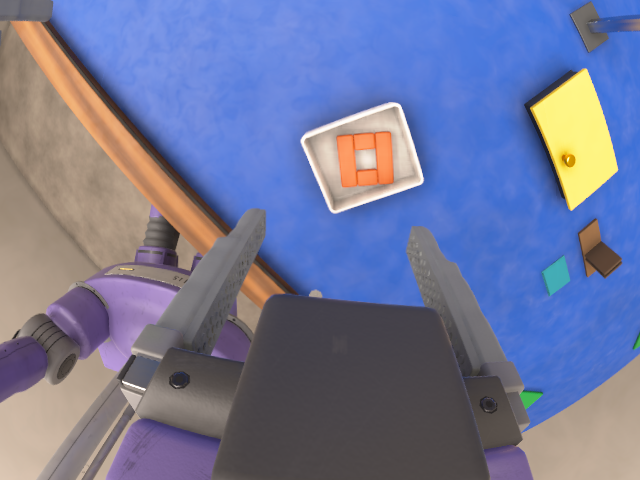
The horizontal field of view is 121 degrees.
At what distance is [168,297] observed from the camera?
1.780ft

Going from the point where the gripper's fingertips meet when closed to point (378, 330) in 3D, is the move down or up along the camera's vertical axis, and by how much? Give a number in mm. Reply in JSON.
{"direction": "down", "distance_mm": 19}

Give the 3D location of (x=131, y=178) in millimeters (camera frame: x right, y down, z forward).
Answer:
(-292, -95, 400)

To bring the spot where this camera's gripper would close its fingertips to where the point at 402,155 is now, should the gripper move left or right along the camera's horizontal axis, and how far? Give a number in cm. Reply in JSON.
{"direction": "right", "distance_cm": 10.2}

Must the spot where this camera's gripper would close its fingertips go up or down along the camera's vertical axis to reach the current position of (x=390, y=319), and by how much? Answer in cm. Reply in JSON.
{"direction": "down", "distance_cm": 1.8}

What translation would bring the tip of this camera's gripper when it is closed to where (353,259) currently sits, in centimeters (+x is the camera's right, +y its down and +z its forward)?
(4.3, 3.6, 30.8)

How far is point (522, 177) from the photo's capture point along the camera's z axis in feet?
1.284

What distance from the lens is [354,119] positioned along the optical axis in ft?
1.115

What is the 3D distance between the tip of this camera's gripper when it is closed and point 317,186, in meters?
0.265

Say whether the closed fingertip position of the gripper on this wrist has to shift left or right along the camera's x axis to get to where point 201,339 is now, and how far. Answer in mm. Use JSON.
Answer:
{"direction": "left", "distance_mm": 46}

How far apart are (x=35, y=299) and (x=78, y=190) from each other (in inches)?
24.46

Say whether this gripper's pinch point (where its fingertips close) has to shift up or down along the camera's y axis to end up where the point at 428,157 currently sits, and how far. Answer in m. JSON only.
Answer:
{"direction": "up", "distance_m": 0.110}

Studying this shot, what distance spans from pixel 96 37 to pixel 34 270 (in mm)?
1460

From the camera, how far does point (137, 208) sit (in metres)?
1.279

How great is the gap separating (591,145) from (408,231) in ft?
1.103

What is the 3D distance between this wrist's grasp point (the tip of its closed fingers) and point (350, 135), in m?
0.243

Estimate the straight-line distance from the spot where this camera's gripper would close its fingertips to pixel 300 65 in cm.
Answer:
28.5

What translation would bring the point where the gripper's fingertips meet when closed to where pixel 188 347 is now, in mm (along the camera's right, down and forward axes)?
(-48, 36, -91)

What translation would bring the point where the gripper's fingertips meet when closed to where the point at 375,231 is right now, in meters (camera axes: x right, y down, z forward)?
(0.074, -0.008, 0.283)

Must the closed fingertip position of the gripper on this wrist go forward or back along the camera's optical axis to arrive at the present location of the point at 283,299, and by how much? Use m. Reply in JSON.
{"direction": "back", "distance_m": 0.119}
